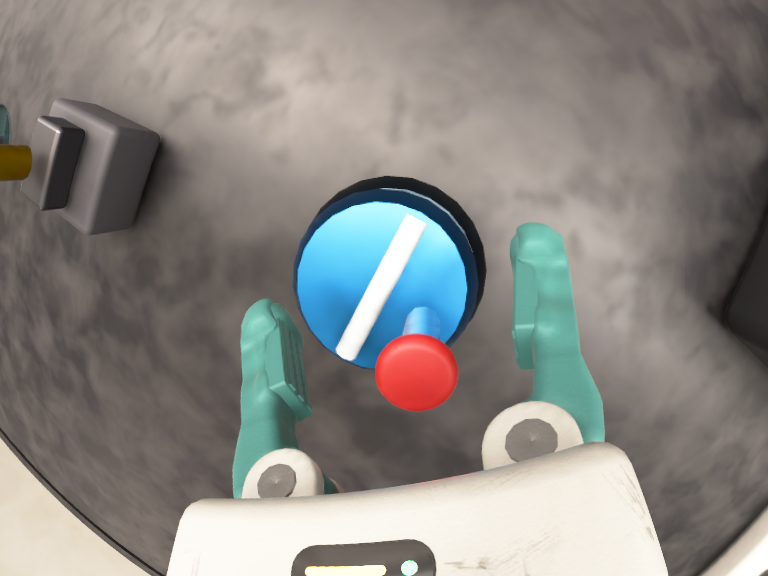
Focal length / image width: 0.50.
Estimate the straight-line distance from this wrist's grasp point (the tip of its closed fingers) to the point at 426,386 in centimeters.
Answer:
3.4

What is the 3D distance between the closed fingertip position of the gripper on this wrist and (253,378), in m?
0.05

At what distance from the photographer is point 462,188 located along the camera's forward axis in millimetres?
210

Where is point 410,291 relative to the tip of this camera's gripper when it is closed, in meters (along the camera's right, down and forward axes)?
(0.007, 0.002, 0.043)

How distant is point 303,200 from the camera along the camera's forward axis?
223mm

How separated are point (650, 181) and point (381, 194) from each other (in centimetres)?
17.0

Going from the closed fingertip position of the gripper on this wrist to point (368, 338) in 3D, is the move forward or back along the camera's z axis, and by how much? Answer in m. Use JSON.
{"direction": "forward", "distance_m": 0.050}

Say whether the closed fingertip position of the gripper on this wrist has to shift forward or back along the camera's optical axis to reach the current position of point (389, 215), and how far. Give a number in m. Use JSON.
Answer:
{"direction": "forward", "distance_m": 0.036}

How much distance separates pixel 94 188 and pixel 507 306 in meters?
0.27

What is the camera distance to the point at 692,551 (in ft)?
0.82

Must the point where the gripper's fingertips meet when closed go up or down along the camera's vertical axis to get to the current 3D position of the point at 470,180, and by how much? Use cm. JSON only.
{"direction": "up", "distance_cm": 6.1}

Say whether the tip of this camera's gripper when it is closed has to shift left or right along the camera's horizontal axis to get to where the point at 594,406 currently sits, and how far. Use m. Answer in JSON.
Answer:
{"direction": "right", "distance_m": 0.034}

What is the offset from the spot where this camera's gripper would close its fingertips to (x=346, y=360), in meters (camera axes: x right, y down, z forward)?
(-0.022, 0.034, 0.055)

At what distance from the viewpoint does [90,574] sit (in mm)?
1447

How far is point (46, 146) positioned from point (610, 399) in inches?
15.91

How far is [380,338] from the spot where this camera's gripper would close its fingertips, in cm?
5.5

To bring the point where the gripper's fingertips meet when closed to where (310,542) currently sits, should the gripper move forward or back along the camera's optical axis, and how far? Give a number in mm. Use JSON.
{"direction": "back", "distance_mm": 80}

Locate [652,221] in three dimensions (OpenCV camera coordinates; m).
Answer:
(0.168, -0.042, 0.196)

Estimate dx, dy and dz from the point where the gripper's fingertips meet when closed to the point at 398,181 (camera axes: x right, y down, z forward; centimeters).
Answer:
(0.3, -5.5, 6.9)

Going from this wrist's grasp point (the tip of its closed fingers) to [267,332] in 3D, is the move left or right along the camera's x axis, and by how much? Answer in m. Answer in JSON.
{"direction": "left", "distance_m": 0.040}
